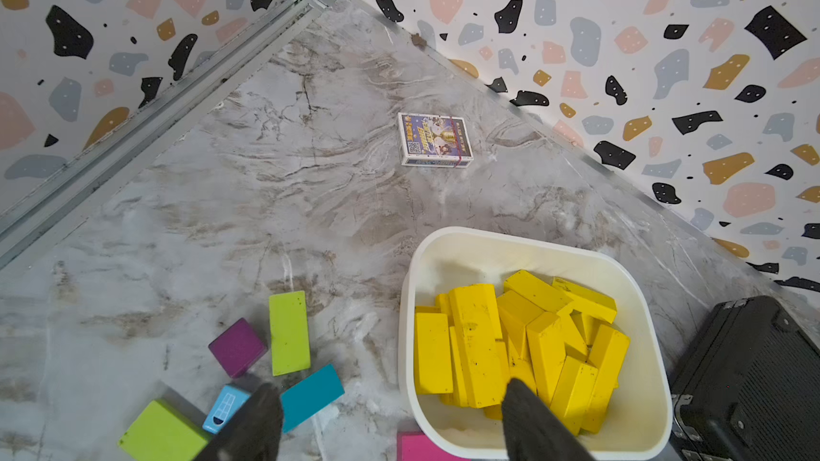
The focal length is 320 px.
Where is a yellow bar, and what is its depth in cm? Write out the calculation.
Position in the image: (579, 374)
Opposite edges: (555, 390), (589, 401)
Size in the image = sqrt((589 - 555)**2 + (401 - 390)**2) = 36 px
Real size ~ 3.1 cm
Depth = focal length * real size / size in the image = 320 * 3.1 / 36 = 27.6 cm
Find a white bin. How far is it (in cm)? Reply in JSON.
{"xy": [461, 257], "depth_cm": 32.2}
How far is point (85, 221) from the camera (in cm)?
26.6
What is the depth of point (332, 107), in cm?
37.4
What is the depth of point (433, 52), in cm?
48.0
